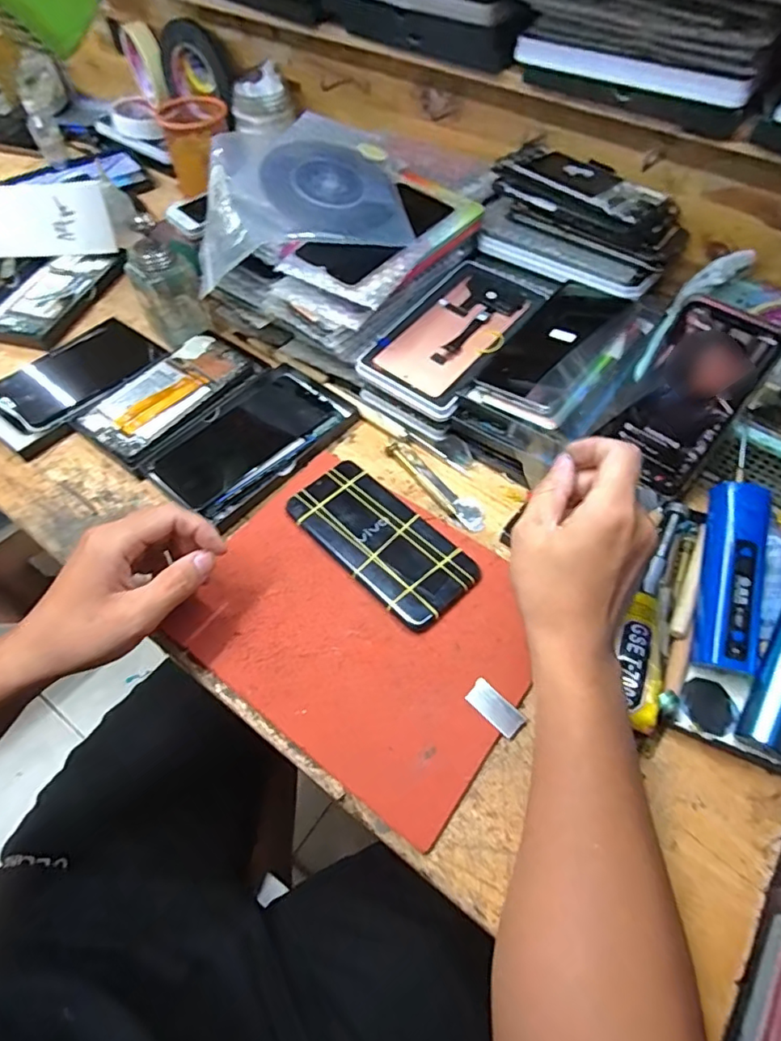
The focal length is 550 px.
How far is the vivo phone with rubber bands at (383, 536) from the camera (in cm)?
44.6
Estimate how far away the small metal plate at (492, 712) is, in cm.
37.2
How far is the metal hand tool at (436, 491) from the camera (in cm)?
49.0
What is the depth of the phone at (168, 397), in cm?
53.2
